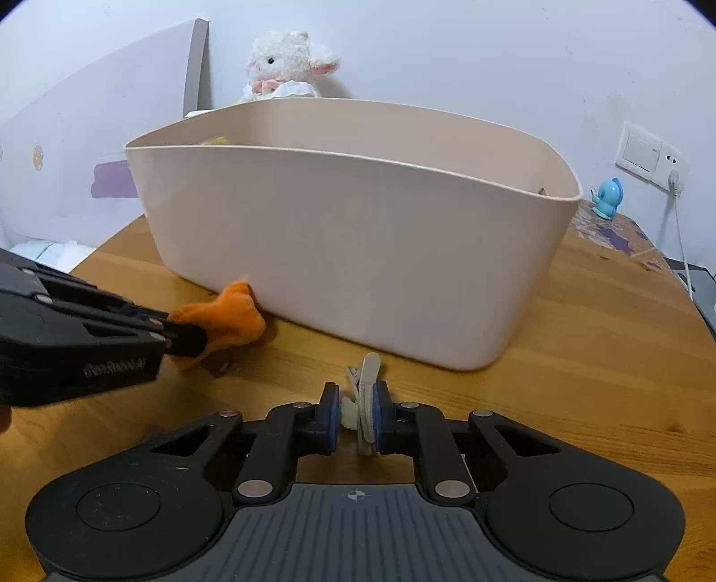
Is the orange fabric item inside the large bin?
No, it's outside it.
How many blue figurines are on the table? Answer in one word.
One
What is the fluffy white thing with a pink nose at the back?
It is a white plush toy animal.
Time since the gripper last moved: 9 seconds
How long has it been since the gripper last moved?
9 seconds
Quick one: depth of the white plush lamb seen at x=287, y=63?
0.390 meters
